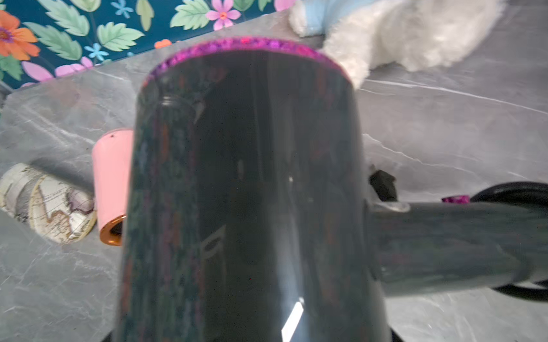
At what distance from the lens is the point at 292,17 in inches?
13.74

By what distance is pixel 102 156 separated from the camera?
22.1 centimetres

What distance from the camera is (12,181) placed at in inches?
9.96

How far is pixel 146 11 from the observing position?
1.227 ft

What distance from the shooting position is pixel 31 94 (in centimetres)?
37.6

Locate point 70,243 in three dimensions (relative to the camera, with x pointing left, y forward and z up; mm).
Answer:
(258, 255, -86)

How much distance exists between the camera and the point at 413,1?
8.28 inches

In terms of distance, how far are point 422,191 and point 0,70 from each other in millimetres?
732

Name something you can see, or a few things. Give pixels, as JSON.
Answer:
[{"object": "black hair dryer", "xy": [243, 193]}]

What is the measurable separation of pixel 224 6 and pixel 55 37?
314 millimetres

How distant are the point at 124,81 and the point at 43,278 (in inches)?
12.02

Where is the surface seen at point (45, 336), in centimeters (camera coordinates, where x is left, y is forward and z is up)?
(24.7, 21.4, -16.8)

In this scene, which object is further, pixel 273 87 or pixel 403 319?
pixel 403 319

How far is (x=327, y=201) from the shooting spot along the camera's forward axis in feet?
0.203

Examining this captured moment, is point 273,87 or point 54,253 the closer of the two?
point 273,87

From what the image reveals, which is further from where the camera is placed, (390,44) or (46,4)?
(46,4)

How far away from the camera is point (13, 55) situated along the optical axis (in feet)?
1.198

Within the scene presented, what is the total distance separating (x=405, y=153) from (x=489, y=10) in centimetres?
13.7
